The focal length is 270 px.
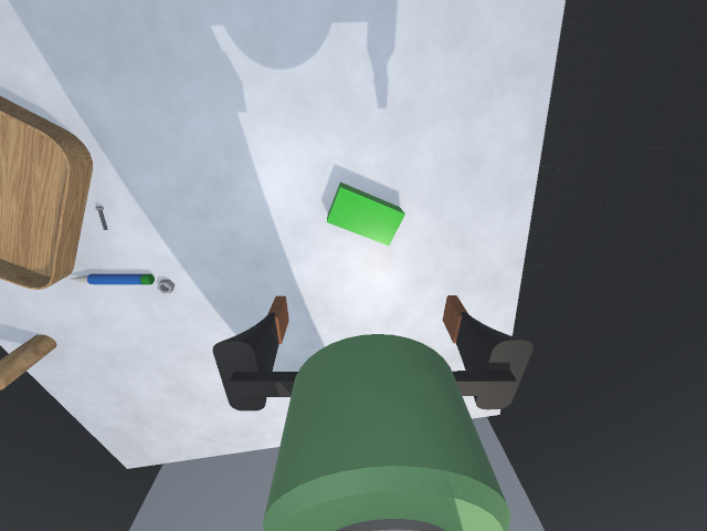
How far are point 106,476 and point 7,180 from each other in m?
2.334

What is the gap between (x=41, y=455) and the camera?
5.154ft

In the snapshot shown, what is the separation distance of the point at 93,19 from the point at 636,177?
1.487m

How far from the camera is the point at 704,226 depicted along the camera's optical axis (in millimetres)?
1106

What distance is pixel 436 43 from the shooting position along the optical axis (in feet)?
0.824

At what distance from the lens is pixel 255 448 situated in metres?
0.528

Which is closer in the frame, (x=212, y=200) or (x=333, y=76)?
(x=333, y=76)

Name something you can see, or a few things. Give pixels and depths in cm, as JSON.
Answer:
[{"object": "cylinder", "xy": [24, 357], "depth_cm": 34.9}, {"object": "nut", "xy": [168, 284], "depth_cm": 34.3}, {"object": "marker", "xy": [116, 279], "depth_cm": 33.1}, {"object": "bolt", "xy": [102, 217], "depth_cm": 30.4}, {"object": "block", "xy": [365, 215], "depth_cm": 29.3}]

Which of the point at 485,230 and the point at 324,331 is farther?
the point at 324,331

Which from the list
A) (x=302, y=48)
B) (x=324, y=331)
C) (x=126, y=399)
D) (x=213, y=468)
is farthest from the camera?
(x=213, y=468)

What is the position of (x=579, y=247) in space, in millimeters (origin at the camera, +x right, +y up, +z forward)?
(937, 76, 1121)

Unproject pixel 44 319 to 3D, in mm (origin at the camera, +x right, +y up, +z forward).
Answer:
(-419, -73, 367)

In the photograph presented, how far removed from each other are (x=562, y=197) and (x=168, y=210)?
1.242 m

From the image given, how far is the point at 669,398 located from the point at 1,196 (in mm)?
2802

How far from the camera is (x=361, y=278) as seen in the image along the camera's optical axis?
363 mm

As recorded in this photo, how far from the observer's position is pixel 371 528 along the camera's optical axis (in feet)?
0.208

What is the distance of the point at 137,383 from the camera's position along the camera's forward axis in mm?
431

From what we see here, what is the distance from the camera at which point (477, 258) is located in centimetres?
35.8
